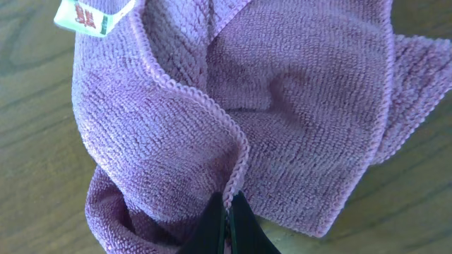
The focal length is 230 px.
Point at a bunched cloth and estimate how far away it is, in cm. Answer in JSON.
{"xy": [296, 106], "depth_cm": 10.4}
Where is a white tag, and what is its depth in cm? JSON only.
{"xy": [84, 16], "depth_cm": 10.1}
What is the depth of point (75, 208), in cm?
14.2
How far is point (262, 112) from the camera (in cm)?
11.2
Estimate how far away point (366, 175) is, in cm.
10.3
